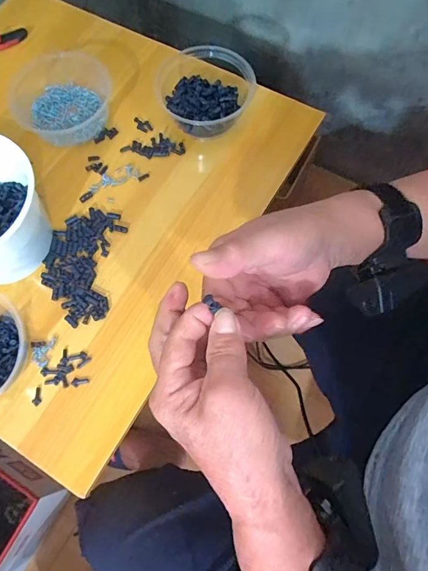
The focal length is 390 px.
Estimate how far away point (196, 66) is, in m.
0.506
